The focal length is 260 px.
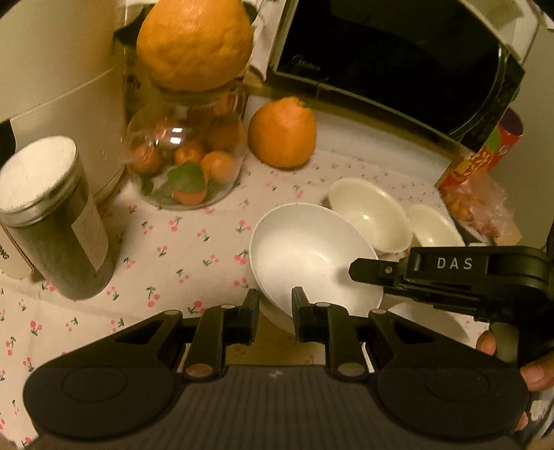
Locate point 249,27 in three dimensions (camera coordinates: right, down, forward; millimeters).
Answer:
(-21, -165, 154)

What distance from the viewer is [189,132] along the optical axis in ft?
0.728

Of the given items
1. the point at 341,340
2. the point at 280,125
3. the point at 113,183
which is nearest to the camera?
the point at 341,340

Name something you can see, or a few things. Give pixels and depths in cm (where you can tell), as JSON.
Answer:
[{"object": "microwave", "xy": [398, 59], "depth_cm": 26.9}, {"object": "lidded metal tin", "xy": [52, 222]}]

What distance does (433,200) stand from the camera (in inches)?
17.38

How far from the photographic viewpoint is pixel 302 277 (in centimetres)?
21.0

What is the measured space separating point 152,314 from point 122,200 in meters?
0.138

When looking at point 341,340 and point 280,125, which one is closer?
point 341,340

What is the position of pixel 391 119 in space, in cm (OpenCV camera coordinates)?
(21.5, -21.6, 41.0)

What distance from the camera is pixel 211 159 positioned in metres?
0.257

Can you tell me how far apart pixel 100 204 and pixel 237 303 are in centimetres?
18.8

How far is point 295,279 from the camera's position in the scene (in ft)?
0.677

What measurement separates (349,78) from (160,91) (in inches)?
9.99

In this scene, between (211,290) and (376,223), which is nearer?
(211,290)

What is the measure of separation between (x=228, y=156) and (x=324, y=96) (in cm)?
22.5

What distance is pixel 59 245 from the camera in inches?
4.91

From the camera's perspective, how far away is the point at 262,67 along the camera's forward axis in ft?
1.103

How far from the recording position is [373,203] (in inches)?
12.84
